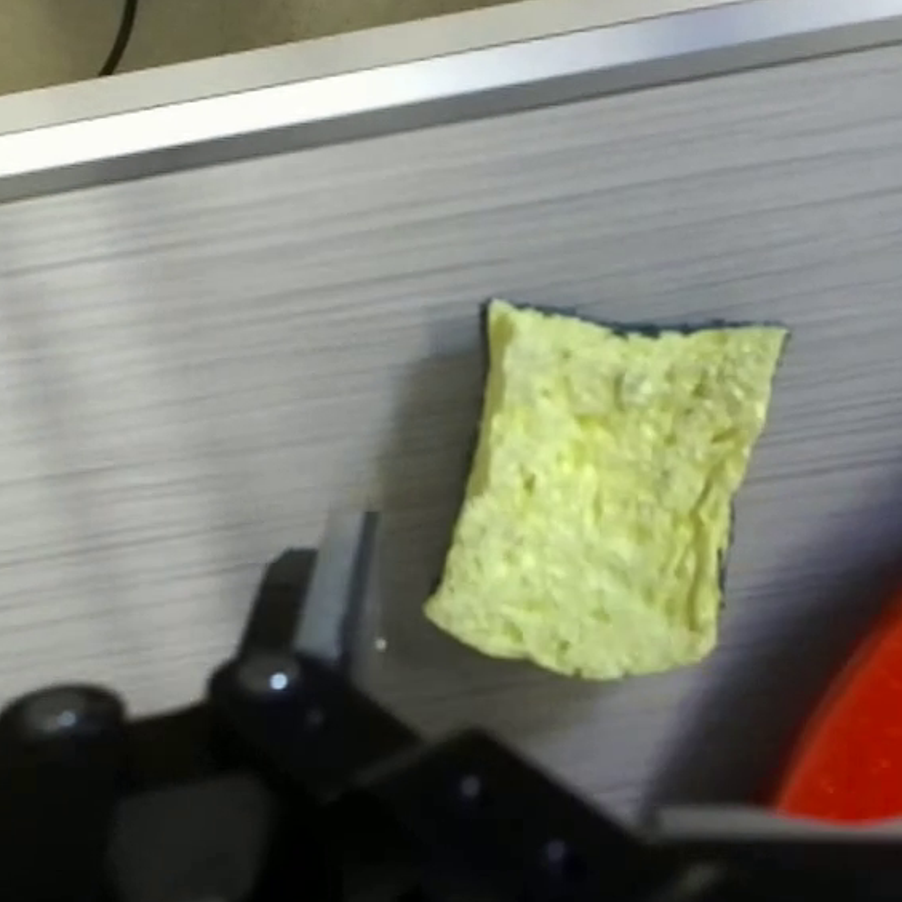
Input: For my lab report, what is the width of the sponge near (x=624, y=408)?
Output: approx. 4.8 cm
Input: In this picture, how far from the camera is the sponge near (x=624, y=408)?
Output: approx. 21.0 cm
